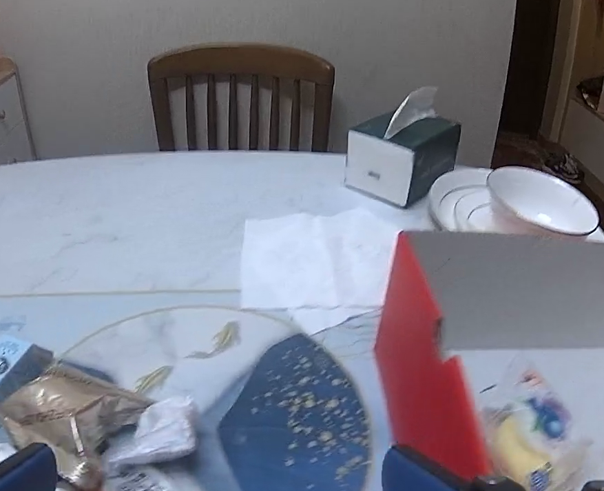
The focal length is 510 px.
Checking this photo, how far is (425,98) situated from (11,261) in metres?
0.520

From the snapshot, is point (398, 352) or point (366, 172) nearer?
point (398, 352)

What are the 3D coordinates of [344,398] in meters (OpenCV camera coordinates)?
(0.031, 0.106, 0.351)

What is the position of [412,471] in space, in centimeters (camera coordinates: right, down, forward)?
(2.7, 5.1, 10.8)

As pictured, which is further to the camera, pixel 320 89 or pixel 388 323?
pixel 320 89

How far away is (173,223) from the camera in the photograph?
1.751 ft

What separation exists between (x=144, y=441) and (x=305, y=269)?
236mm

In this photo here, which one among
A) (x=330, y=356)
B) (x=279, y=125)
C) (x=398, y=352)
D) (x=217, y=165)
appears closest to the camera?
(x=398, y=352)

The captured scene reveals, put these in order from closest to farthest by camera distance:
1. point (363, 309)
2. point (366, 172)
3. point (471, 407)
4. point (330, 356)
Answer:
point (471, 407) < point (330, 356) < point (363, 309) < point (366, 172)

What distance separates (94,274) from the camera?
453 mm

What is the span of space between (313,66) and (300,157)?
543 mm

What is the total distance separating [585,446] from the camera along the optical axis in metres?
0.277

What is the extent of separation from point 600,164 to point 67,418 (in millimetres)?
2948

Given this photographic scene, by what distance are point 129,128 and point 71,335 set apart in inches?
40.18

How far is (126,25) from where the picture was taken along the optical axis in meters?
1.137

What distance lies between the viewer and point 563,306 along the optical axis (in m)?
0.379

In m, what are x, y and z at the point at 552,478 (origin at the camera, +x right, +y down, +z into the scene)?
(0.157, 0.131, 0.260)

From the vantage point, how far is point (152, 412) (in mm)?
292

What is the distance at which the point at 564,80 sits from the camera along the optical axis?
2722mm

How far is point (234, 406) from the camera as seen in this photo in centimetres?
33.8

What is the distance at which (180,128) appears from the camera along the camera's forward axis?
4.264ft

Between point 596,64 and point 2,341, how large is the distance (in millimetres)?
3175

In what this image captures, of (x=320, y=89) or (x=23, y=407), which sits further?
(x=320, y=89)
